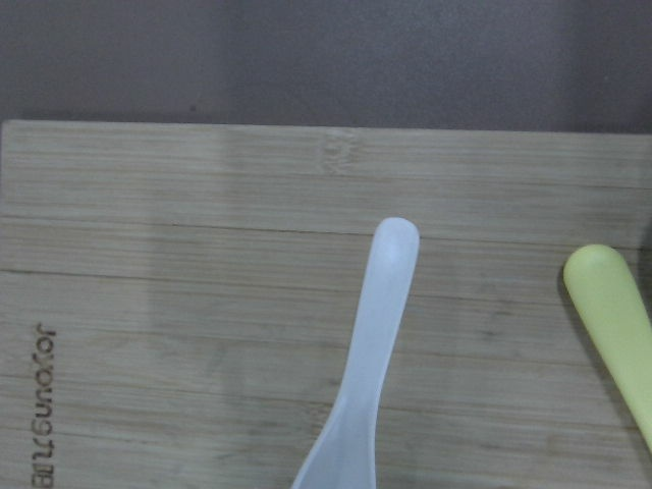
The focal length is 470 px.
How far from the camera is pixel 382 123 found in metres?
0.197

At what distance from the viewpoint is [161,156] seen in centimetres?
19.1

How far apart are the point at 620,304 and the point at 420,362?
0.075 m

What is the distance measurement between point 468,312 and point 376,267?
0.042 m

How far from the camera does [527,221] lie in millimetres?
178

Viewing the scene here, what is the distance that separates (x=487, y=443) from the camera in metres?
0.181

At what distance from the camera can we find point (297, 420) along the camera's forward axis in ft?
0.617

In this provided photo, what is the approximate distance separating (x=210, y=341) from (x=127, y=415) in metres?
0.047

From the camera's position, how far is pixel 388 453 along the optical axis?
185 millimetres

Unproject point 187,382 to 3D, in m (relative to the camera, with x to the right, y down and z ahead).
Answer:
(-0.057, 0.057, 0.192)

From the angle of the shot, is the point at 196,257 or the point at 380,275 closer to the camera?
the point at 380,275

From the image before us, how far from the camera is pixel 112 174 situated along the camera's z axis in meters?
0.193

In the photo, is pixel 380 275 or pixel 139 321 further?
pixel 139 321

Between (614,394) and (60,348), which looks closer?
(614,394)

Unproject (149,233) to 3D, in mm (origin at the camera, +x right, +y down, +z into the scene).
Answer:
(-72, -4, 192)

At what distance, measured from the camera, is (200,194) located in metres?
0.190

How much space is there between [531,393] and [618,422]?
3.4 cm

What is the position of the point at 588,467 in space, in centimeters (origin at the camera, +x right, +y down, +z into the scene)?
(9.9, 8.5, 17.8)

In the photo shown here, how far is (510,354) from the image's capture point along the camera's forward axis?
0.180 m

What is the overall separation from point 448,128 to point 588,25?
0.069 meters

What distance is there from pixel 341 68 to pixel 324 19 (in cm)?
2.2
